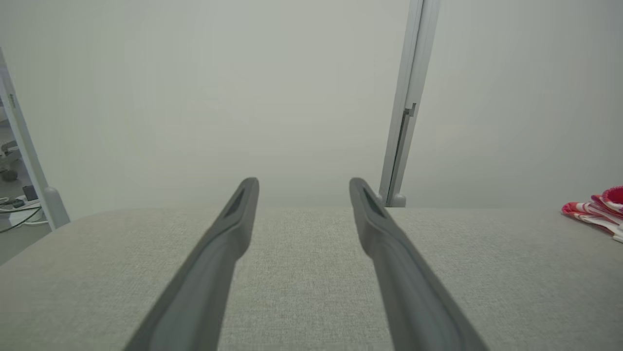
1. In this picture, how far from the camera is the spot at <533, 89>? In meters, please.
0.603 meters
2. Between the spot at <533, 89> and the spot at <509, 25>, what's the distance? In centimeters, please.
18.2 centimeters
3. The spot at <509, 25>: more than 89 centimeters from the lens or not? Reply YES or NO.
NO
